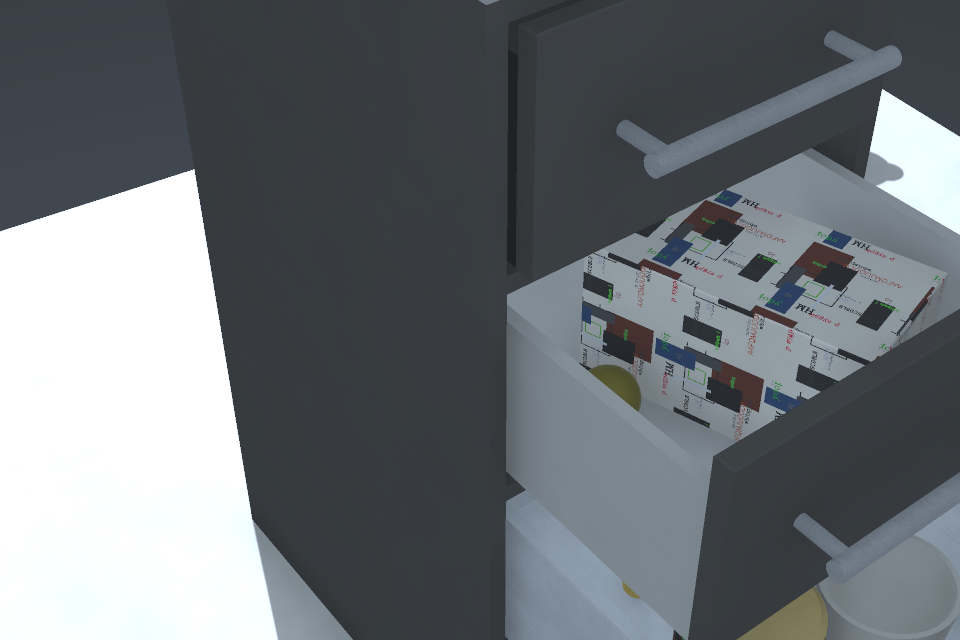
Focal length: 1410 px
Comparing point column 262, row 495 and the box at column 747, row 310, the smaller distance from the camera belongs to the box at column 747, row 310.
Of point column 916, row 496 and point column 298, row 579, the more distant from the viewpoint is point column 298, row 579.
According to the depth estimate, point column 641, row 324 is 744 mm from the camera.
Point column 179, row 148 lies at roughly 3088 mm from the camera.
